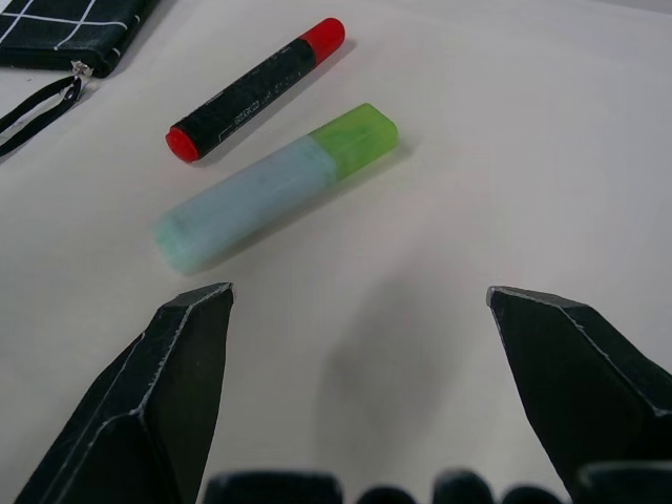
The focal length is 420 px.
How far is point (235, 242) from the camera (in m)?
0.18
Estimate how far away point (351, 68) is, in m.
0.24
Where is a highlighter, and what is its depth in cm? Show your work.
Location: (275, 187)
Opposite edges: (163, 251), (389, 119)
Apparent size = √((389 − 163)² + (251 − 119)²) = 262 px
Real size ≈ 11.9 cm
Depth = focal length × real size ÷ apparent size = 420 × 11.9 ÷ 262 = 19.1 cm
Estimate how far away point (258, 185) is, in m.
0.18
